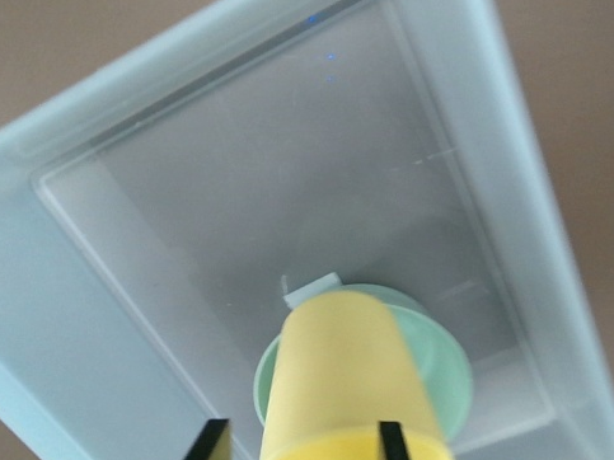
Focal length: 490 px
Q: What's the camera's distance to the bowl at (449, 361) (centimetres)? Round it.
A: 28 centimetres.
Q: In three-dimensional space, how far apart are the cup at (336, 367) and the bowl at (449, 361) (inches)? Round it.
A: 4 inches.
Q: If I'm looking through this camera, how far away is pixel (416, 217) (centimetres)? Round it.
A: 28 centimetres.
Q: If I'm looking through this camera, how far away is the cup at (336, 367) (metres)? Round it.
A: 0.21 metres.
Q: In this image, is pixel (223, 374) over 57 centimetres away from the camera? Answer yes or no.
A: No.
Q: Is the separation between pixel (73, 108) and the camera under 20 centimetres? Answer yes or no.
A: No.
